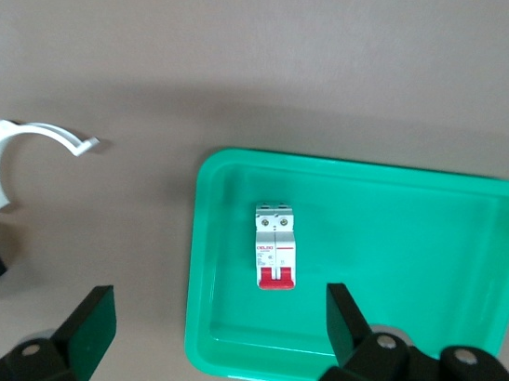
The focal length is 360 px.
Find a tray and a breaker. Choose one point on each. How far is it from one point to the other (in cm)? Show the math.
Tray: at (391, 232), depth ≈ 37.6 cm
Breaker: at (276, 248), depth ≈ 32.1 cm
Offset in the image plane ≈ 12.5 cm
Depth offset = 37.6 − 32.1 = 5.5 cm
Distance = √(offset in the image plane² + depth offset²) = √(12.5² + 5.5²) = 13.7 cm
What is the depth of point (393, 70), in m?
0.337
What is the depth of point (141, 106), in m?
0.360
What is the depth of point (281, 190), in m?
0.372
